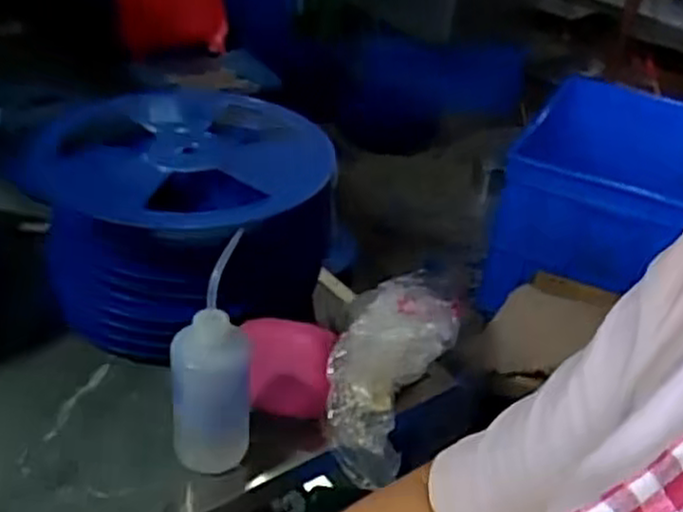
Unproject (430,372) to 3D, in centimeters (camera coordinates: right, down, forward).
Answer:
(10.1, 13.3, 87.3)

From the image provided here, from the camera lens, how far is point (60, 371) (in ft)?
2.80

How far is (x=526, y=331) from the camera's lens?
128.2 centimetres

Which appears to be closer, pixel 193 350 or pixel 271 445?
pixel 193 350

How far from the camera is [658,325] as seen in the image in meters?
0.26

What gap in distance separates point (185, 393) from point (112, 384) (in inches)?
6.57

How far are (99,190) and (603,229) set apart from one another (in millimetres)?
1082

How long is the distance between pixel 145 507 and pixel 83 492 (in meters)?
0.06

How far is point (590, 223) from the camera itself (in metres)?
1.50

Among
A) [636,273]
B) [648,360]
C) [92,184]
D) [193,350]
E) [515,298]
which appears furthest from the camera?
[636,273]

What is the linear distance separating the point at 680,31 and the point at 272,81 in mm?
1311

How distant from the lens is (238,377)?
2.225 feet

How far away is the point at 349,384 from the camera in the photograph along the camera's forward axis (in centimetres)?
75.9

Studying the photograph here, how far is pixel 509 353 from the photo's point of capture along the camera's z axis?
50.28 inches

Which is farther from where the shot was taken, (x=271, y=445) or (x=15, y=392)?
(x=15, y=392)

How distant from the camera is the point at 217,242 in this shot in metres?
0.74

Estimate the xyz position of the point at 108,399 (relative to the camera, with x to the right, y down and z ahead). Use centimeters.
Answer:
(-24.3, 15.0, 79.2)

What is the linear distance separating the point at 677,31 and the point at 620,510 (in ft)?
8.36

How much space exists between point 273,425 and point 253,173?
269 mm

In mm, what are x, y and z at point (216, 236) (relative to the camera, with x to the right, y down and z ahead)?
(-121, -19, 739)

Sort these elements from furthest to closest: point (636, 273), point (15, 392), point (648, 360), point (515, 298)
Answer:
1. point (636, 273)
2. point (515, 298)
3. point (15, 392)
4. point (648, 360)

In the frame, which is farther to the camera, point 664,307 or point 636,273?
point 636,273

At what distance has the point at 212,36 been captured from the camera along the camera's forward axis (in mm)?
2220
